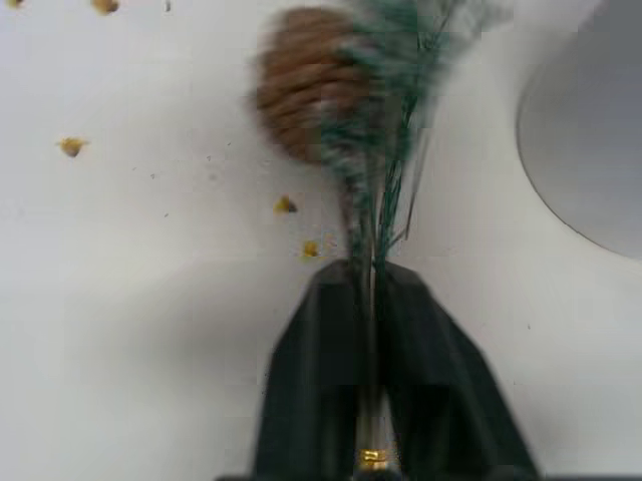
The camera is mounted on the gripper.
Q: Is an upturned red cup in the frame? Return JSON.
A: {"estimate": false}
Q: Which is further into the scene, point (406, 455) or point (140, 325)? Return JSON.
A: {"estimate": "point (140, 325)"}
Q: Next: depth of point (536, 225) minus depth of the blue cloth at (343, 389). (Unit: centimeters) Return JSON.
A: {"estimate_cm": null}
